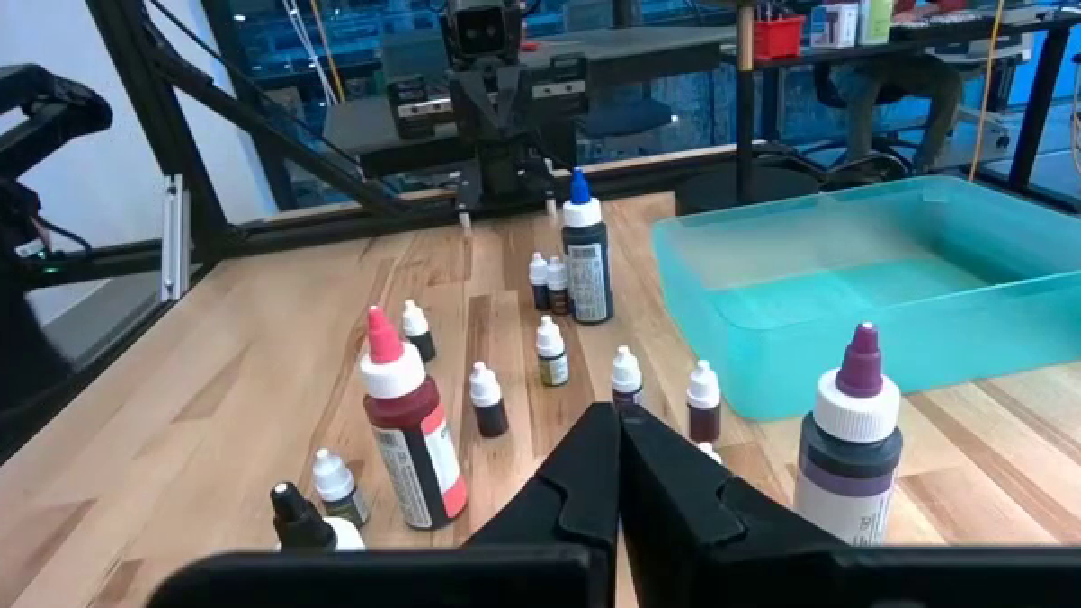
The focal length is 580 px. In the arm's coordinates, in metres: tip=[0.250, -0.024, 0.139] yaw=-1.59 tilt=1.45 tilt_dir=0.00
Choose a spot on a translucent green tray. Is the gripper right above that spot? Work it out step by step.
Translucent green tray: at (961, 306)
Going straight down, the gripper lands: below the picture
Error right in the picture ≈ 0.192 m
Error up in the picture ≈ 0.198 m
Picture right, in the arm's axes = (cos(yaw), sin(yaw)) = (cos(-1.59), sin(-1.59)) = (-0.019, -1.000)
Picture up, in the arm's axes = (-sin(yaw), cos(yaw)) = (1.000, -0.019)
Move = error right × picture right + error up × picture up = 0.192 × (-0.019, -1.000) + 0.198 × (1.000, -0.019) = (0.194, -0.196) m
Goal = tip + move = (0.250, -0.024) + (0.194, -0.196) = (0.444, -0.220) m
Length of the move = √(0.194² + (-0.196)²) = 0.276 m
Lined up (within 0.02 m)? 0.276 ≥ 0.02, so no
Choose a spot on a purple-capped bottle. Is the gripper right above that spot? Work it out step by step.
Purple-capped bottle: at (849, 434)
Going straight down, the gripper lands: below the picture
Error right in the picture ≈ 0.080 m
Error up in the picture ≈ 0.076 m
Picture right, in the arm's axes = (cos(yaw), sin(yaw)) = (cos(-1.59), sin(-1.59)) = (-0.019, -1.000)
Picture up, in the arm's axes = (-sin(yaw), cos(yaw)) = (1.000, -0.019)
Move = error right × picture right + error up × picture up = 0.080 × (-0.019, -1.000) + 0.076 × (1.000, -0.019) = (0.074, -0.081) m
Goal = tip + move = (0.250, -0.024) + (0.074, -0.081) = (0.324, -0.105) m
Length of the move = √(0.074² + (-0.081)²) = 0.110 m
Lined up (within 0.02 m)? 0.110 ≥ 0.02, so no
